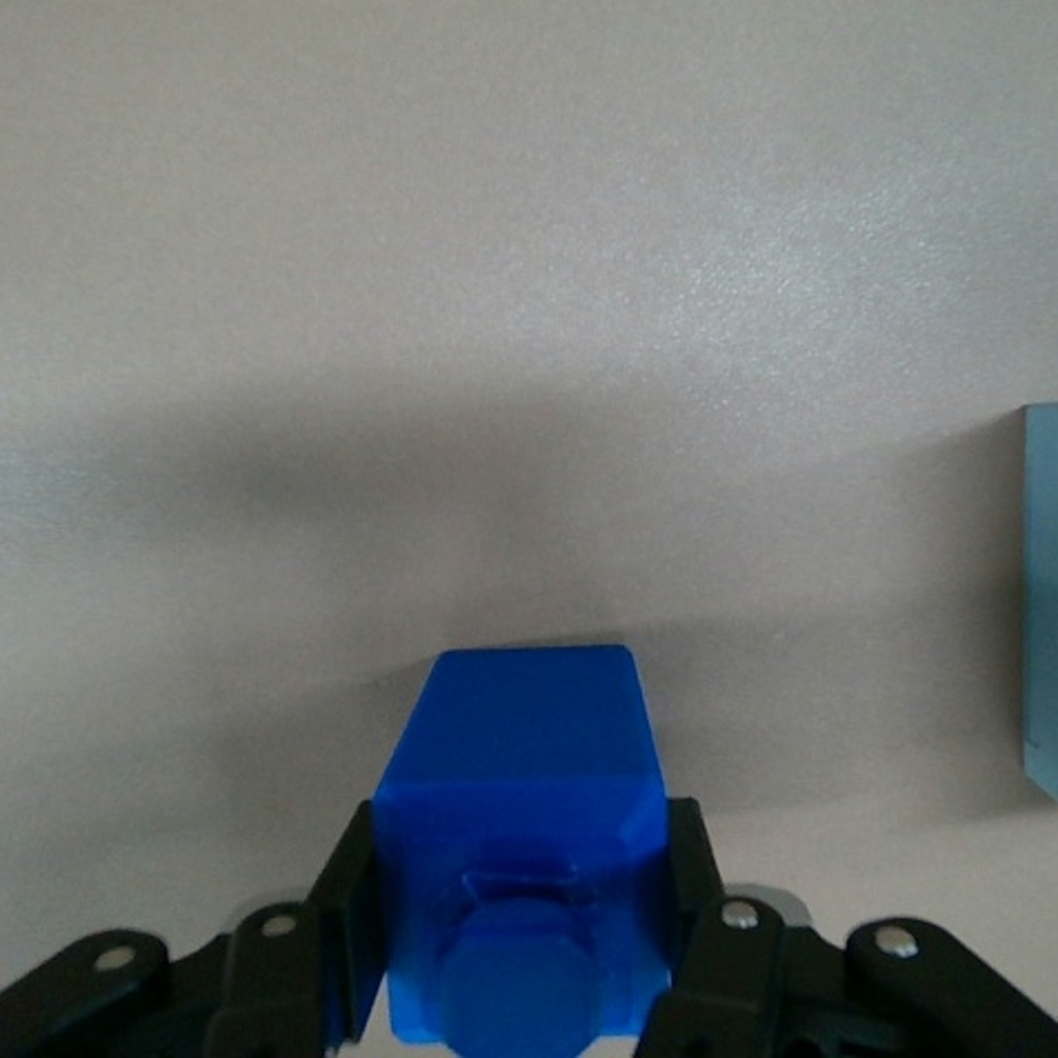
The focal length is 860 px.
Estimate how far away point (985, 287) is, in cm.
19.1
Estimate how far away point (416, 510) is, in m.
0.20
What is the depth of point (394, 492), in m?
0.19
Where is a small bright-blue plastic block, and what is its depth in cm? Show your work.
Pixel: (518, 803)
Edge pixels: (381, 854), (666, 851)
Apparent span = sqrt((666 - 381)**2 + (854 - 851)**2) = 285 px
Real span ~ 4.3 cm
Depth = focal length * real span / apparent span = 860 * 4.3 / 285 = 13.0 cm
